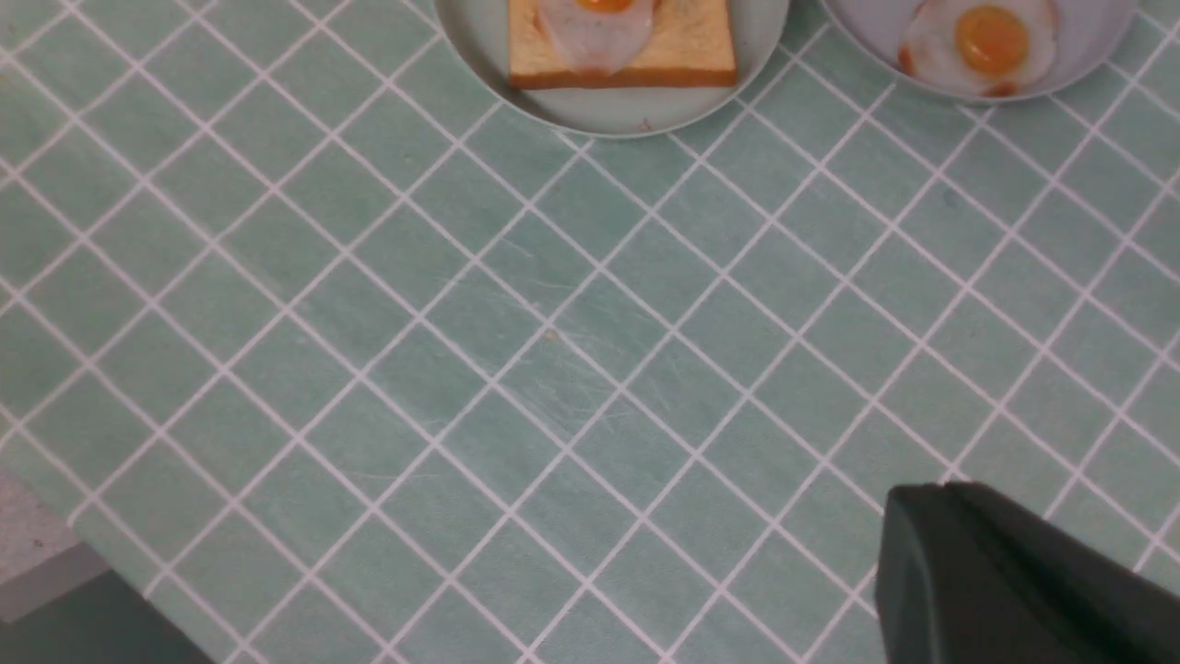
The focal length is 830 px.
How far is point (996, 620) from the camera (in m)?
0.084
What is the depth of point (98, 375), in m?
0.401
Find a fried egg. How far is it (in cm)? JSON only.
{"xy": [977, 49], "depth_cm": 45.5}
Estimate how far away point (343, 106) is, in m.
0.439
